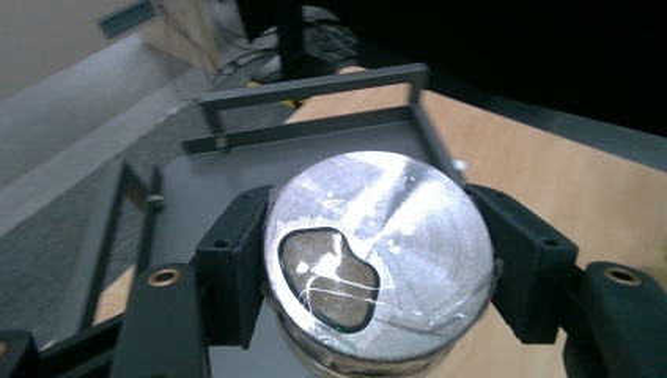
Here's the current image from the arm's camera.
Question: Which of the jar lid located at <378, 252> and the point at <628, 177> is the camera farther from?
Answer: point at <628, 177>

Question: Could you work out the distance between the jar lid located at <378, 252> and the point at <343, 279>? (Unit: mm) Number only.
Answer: 11

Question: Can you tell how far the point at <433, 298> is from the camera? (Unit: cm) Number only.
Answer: 8

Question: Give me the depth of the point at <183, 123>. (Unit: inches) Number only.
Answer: 62

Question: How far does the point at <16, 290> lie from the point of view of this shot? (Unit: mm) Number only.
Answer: 1037

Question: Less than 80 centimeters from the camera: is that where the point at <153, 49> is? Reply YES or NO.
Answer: NO

